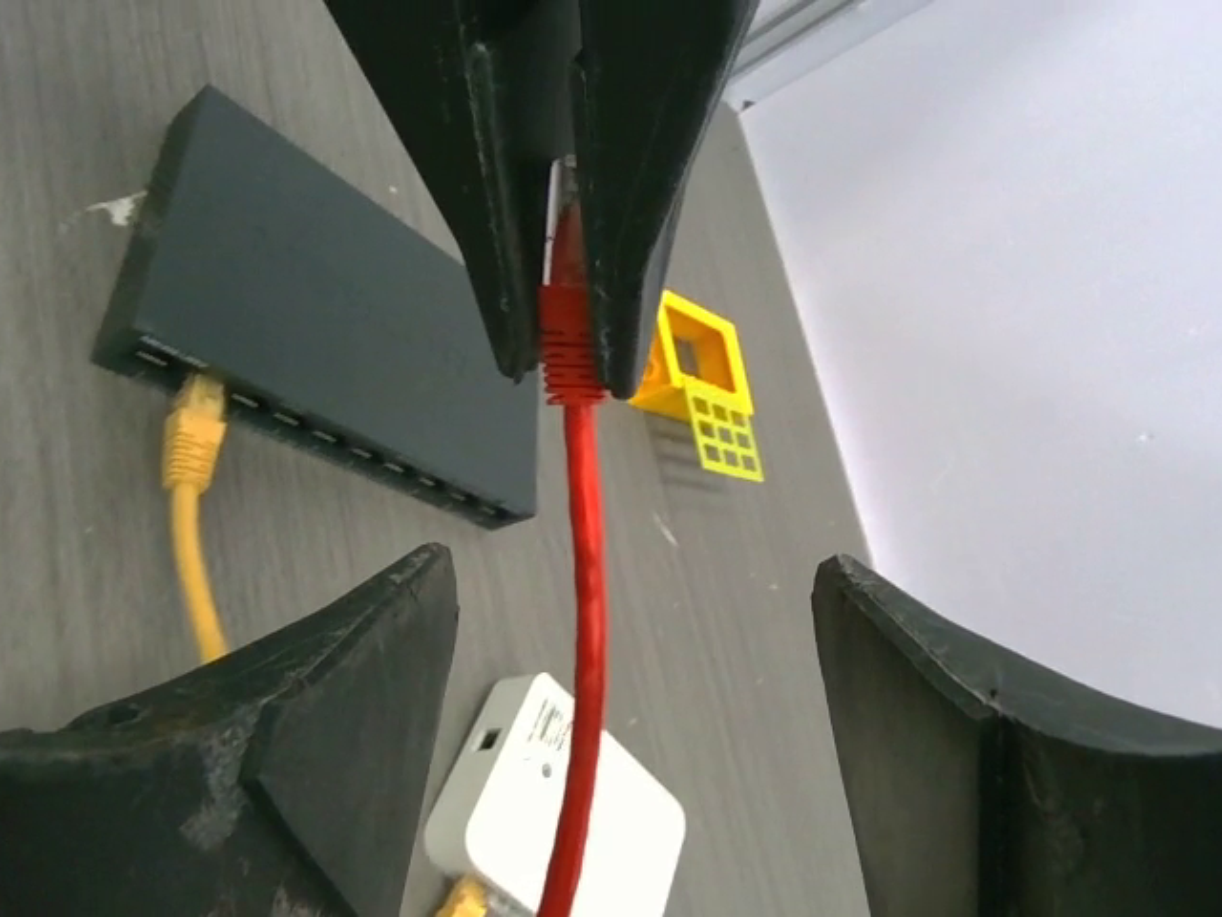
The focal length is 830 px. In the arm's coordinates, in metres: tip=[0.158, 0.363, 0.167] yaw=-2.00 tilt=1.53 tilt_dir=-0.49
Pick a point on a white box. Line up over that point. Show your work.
White box: at (629, 826)
Where the gripper would land: (590, 584)
Offset right in the image ~ 0.165 m
Offset up in the image ~ 0.001 m
Image right, in the arm's axes = (cos(yaw), sin(yaw)) = (cos(-2.00), sin(-2.00)) = (-0.416, -0.909)
Image up, in the arm's axes = (-sin(yaw), cos(yaw)) = (0.909, -0.416)
Move = offset right * image right + offset up * image up = 0.165 * (-0.416, -0.909) + 0.001 * (0.909, -0.416) = (-0.068, -0.150) m
Target = tip + move = (0.158, 0.363) + (-0.068, -0.150) = (0.090, 0.213) m
Length of the move = sqrt((-0.068)**2 + (-0.150)**2) = 0.165 m
Lined up already (within 0.02 m)? 0.165 >= 0.02, so no
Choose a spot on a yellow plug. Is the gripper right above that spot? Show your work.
Yellow plug: at (191, 436)
Where the gripper would land: (590, 584)
Offset right in the image ~ -0.034 m
Offset up in the image ~ 0.069 m
Image right, in the arm's axes = (cos(yaw), sin(yaw)) = (cos(-2.00), sin(-2.00)) = (-0.416, -0.909)
Image up, in the arm's axes = (-sin(yaw), cos(yaw)) = (0.909, -0.416)
Move = offset right * image right + offset up * image up = -0.034 * (-0.416, -0.909) + 0.069 * (0.909, -0.416) = (0.077, 0.002) m
Target = tip + move = (0.158, 0.363) + (0.077, 0.002) = (0.235, 0.365) m
Length of the move = sqrt(0.077**2 + 0.002**2) = 0.077 m
Lined up (within 0.02 m)? 0.077 >= 0.02, so no
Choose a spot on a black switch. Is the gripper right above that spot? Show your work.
Black switch: at (327, 316)
Where the gripper would land: (590, 584)
Offset right in the image ~ -0.013 m
Offset up in the image ~ 0.128 m
Image right, in the arm's axes = (cos(yaw), sin(yaw)) = (cos(-2.00), sin(-2.00)) = (-0.416, -0.909)
Image up, in the arm's axes = (-sin(yaw), cos(yaw)) = (0.909, -0.416)
Move = offset right * image right + offset up * image up = -0.013 * (-0.416, -0.909) + 0.128 * (0.909, -0.416) = (0.122, -0.041) m
Target = tip + move = (0.158, 0.363) + (0.122, -0.041) = (0.280, 0.322) m
Length of the move = sqrt(0.122**2 + (-0.041)**2) = 0.129 m
Lined up (within 0.02 m)? 0.129 >= 0.02, so no
